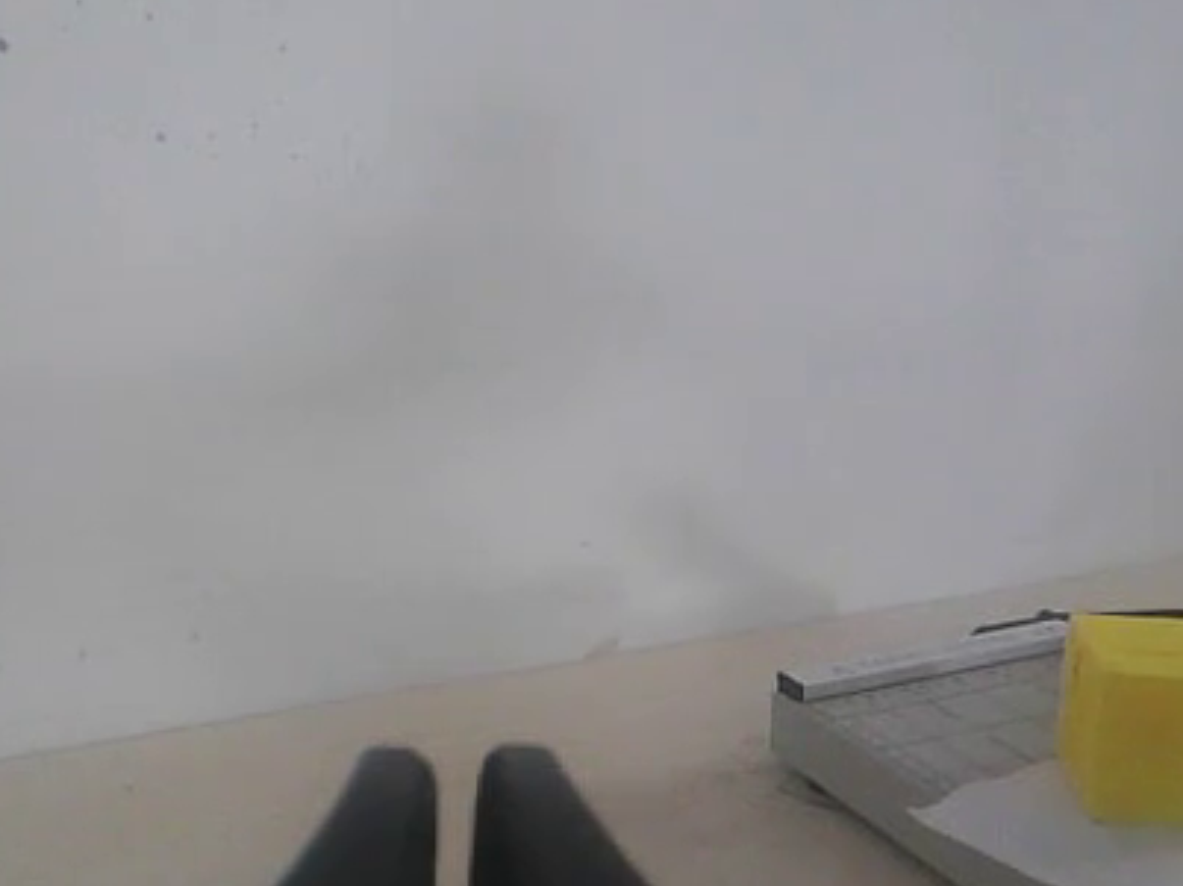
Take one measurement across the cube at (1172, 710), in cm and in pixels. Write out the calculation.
Real size: about 8.1 cm
Edge pixels: (1164, 823), (1179, 618)
Size in the image = sqrt((1179 - 1164)^2 + (823 - 618)^2) = 206 px
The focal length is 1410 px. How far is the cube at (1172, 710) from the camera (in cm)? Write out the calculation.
Depth = focal length * real size / size in the image = 1410 * 8.1 / 206 = 55.4 cm
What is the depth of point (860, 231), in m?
0.759
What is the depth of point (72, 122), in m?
0.608
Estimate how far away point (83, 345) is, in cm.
63.5
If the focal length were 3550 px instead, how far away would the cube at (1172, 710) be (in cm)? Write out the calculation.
Depth = focal length * real size / size in the image = 3550 * 8.1 / 206 = 139.6 cm
